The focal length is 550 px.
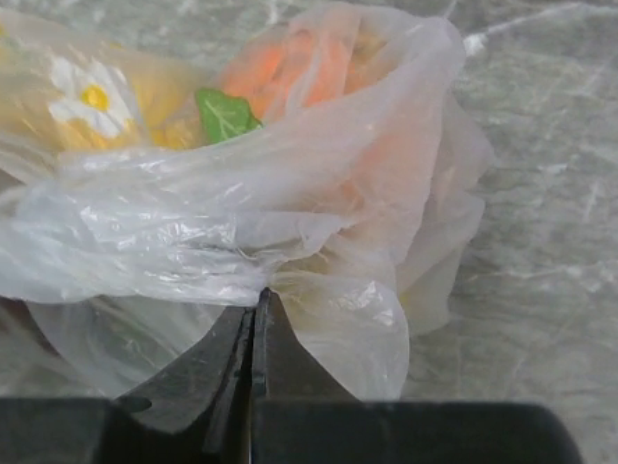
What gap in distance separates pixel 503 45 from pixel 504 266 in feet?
0.511

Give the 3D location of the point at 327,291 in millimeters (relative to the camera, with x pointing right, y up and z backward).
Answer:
(6, -20, -186)

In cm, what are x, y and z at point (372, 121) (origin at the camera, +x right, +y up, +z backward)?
(2.3, 3.9, -19.9)

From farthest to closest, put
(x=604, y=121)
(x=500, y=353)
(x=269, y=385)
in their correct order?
(x=604, y=121) > (x=500, y=353) > (x=269, y=385)

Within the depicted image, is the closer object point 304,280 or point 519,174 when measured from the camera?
point 304,280

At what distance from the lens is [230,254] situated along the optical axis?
0.573 feet

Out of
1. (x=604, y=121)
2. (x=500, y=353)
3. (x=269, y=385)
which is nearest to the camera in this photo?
(x=269, y=385)

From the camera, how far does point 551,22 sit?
0.385 m

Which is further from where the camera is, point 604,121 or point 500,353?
point 604,121

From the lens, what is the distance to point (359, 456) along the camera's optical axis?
0.032m

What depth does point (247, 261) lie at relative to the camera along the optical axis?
0.174m

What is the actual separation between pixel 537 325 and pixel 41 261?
26.9cm

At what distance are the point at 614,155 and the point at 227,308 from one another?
1.042 feet

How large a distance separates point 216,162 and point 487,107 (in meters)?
0.241

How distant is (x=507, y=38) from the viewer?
0.382 meters

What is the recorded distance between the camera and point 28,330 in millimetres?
327

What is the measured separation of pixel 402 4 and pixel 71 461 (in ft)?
1.339

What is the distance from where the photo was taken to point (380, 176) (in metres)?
0.207

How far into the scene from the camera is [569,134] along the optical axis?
1.178ft

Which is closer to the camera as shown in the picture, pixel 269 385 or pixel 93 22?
pixel 269 385

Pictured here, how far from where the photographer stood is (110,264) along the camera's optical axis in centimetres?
18.1

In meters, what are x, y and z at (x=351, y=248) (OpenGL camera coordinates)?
(0.015, -0.006, -0.196)

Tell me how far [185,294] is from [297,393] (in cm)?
10.0
